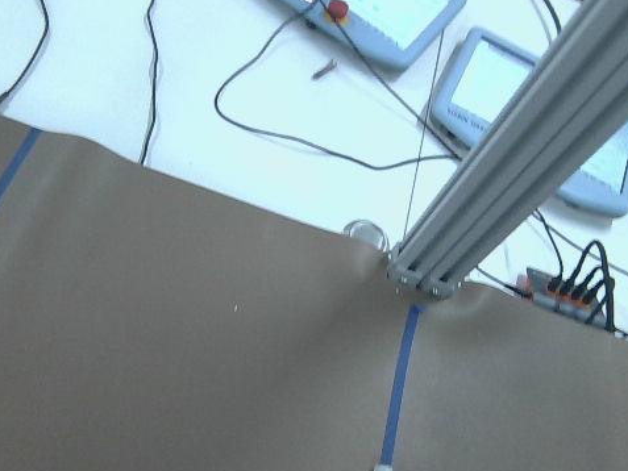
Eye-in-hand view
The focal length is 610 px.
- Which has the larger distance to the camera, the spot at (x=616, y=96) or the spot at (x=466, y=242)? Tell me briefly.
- the spot at (x=466, y=242)
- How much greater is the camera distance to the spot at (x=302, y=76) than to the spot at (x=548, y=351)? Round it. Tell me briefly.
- The spot at (x=302, y=76) is farther by 25cm.
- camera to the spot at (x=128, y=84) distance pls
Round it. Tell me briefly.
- Roughly 78cm from the viewpoint.
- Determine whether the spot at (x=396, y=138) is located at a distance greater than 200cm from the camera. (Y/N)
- N
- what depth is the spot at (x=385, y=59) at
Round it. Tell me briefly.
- I'd say 88cm.
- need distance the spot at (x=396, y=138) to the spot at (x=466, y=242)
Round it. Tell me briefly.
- Just about 35cm.
